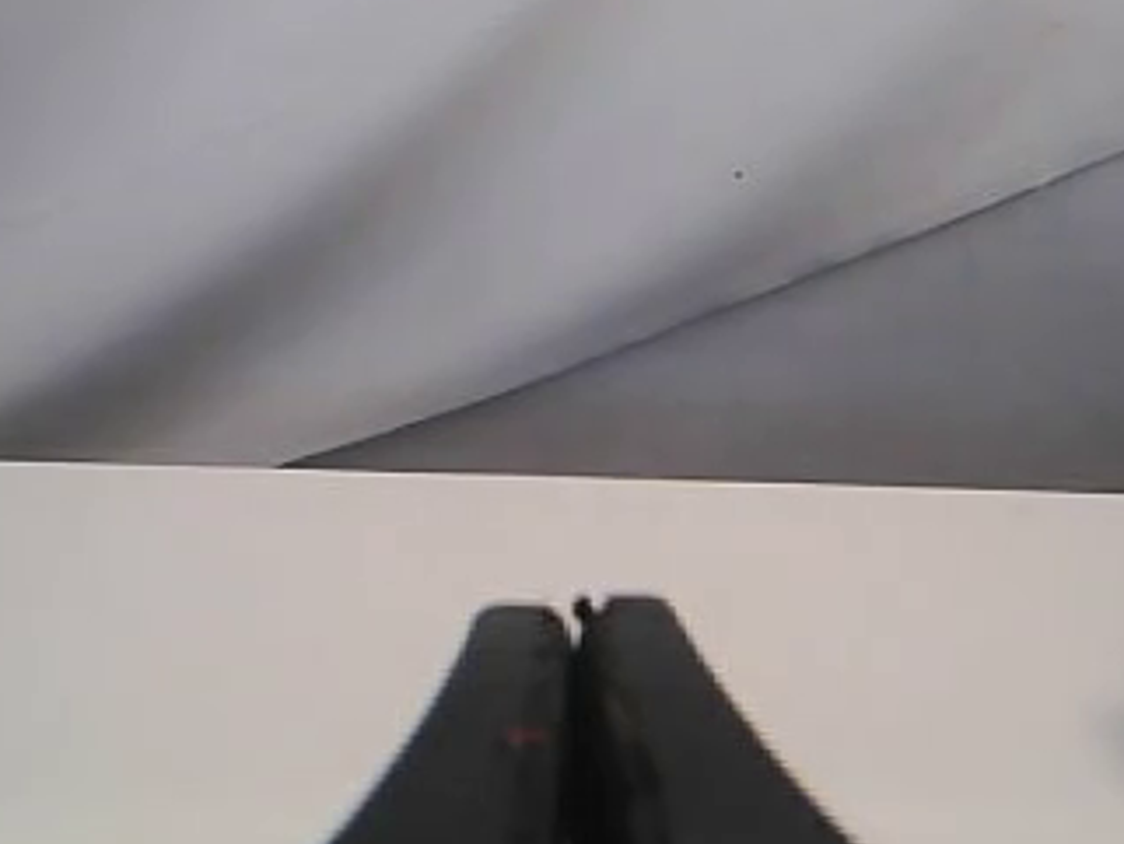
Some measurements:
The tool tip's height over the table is nine inches.
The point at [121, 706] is zero inches above the table.
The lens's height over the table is twelve inches.
